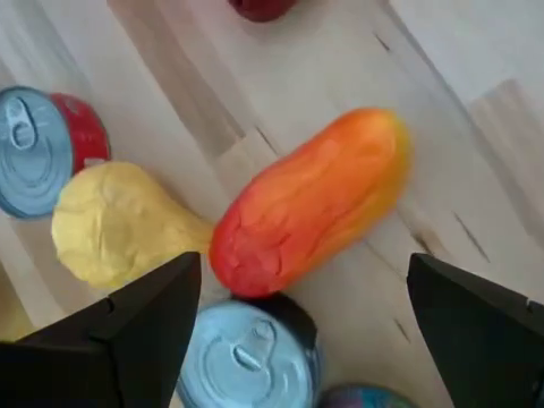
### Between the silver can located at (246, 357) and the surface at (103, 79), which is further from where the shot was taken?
The surface at (103, 79)

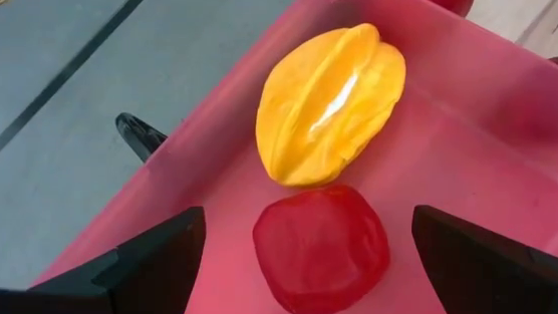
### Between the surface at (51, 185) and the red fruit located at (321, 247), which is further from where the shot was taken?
The surface at (51, 185)

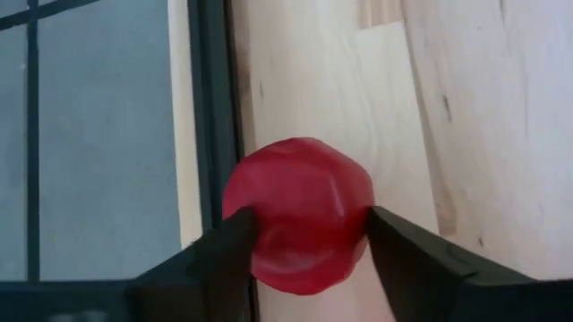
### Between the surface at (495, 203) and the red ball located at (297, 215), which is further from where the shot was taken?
The surface at (495, 203)

